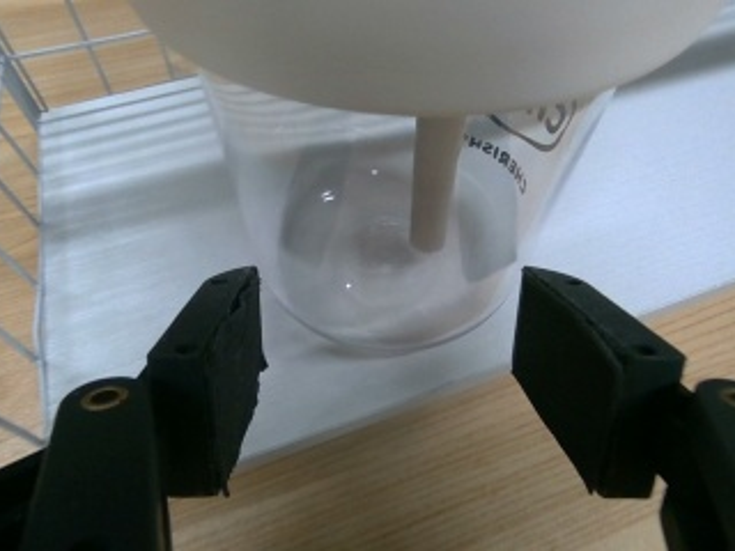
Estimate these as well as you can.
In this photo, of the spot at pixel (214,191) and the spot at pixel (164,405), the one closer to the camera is the spot at pixel (164,405).
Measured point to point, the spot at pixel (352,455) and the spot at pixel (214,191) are 9 cm apart.
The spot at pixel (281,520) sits 12 cm from the camera.
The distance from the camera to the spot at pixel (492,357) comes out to 13 cm.
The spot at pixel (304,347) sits 13 cm from the camera.
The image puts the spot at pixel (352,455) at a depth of 13 cm.
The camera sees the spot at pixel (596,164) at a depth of 17 cm.
